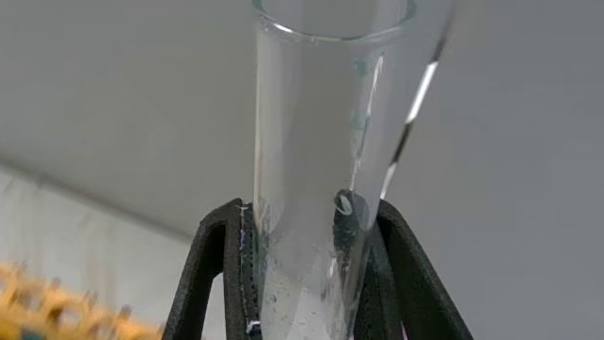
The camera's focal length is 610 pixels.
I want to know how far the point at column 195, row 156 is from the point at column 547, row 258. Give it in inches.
12.2in
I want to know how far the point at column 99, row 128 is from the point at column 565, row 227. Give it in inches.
16.3in
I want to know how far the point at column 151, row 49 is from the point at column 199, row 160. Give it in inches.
4.2in
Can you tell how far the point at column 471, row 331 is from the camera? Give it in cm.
56.1cm
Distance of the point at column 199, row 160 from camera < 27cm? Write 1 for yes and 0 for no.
0
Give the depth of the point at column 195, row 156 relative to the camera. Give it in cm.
56.2cm
